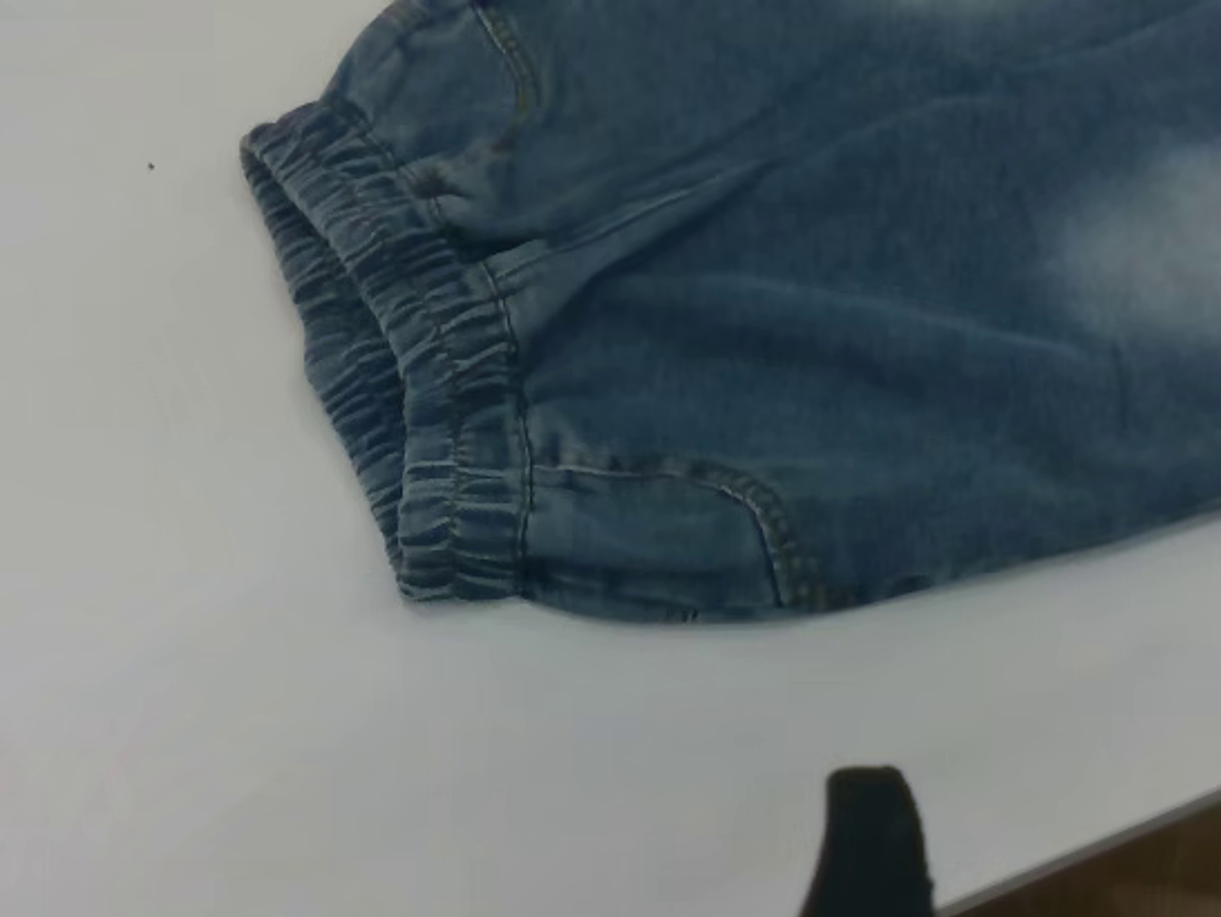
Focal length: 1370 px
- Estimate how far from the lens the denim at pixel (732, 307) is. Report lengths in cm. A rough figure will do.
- Approx. 49 cm
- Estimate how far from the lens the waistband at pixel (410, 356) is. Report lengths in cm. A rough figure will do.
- Approx. 49 cm
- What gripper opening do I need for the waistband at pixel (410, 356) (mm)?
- Approx. 79 mm
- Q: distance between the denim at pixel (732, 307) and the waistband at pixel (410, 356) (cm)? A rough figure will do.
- Approx. 12 cm
